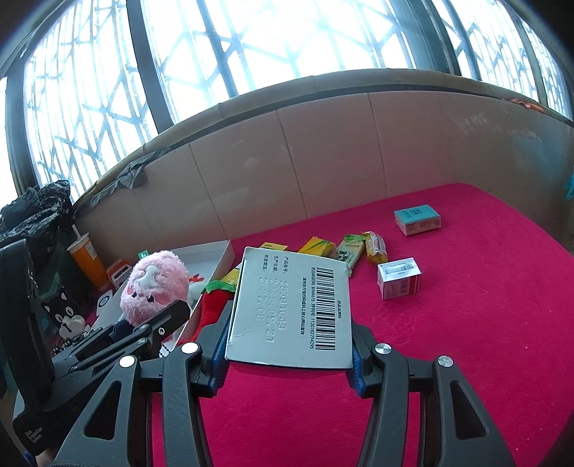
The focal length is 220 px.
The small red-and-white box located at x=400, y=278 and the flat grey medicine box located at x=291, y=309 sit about 19.3 cm from each other.
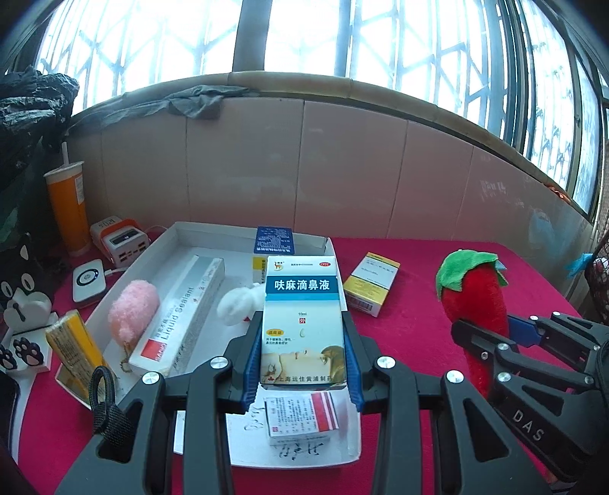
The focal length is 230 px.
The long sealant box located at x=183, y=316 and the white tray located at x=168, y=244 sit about 17.2 cm from each other.
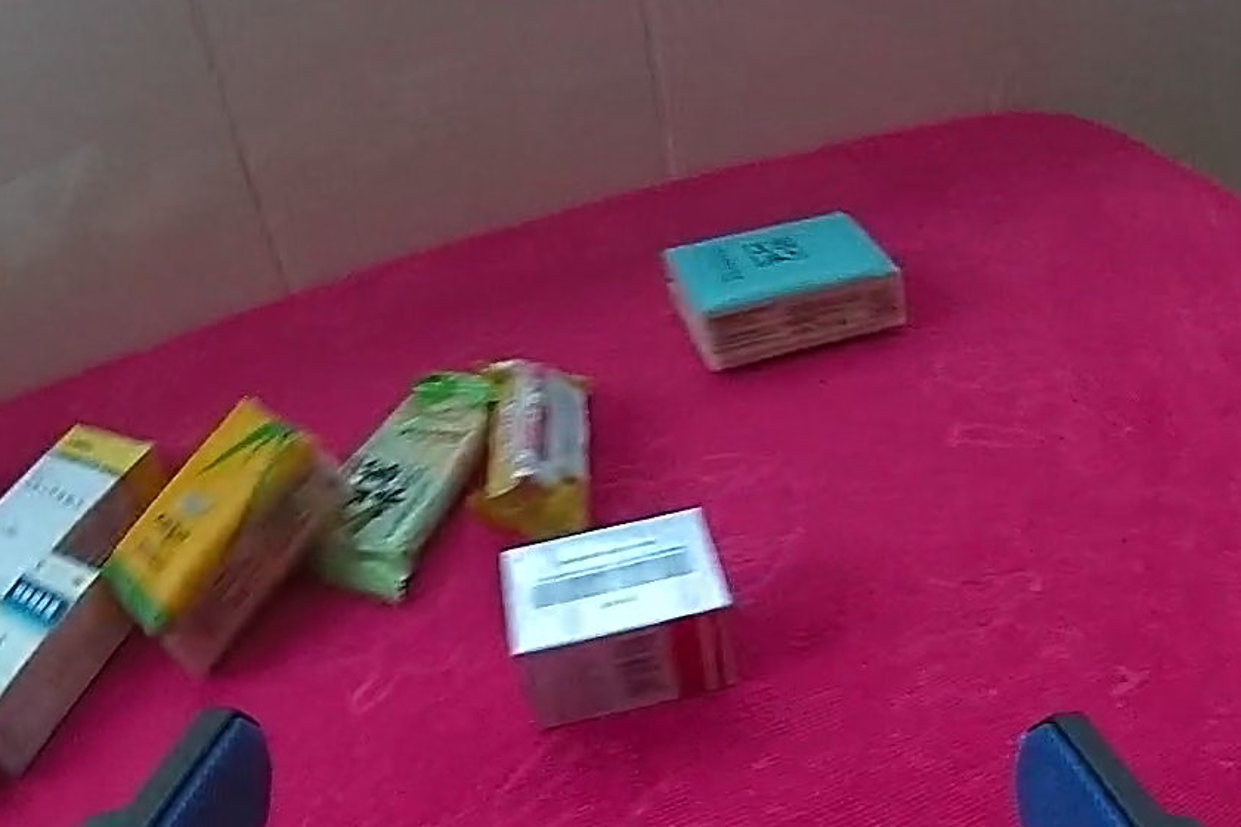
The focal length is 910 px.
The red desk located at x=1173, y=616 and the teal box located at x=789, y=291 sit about 16.2 cm from each other.
